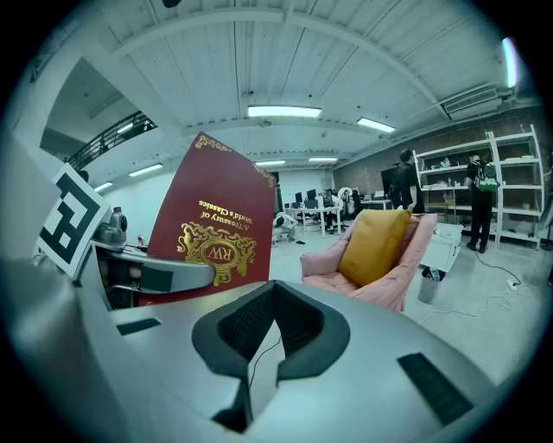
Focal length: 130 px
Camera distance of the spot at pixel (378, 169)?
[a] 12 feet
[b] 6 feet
[a] 12 feet
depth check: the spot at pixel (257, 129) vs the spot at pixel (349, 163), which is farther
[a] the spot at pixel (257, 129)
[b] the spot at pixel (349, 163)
[b] the spot at pixel (349, 163)
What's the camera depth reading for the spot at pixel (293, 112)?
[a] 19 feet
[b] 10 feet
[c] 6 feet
[c] 6 feet
